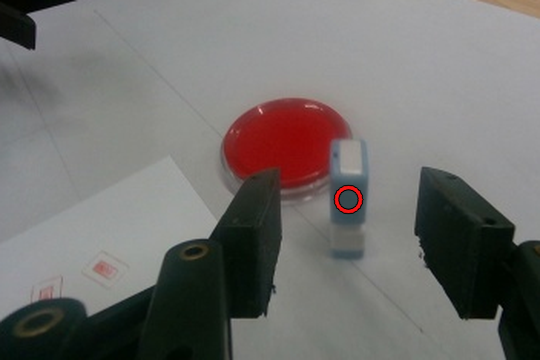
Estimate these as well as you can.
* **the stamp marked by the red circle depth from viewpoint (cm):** 13
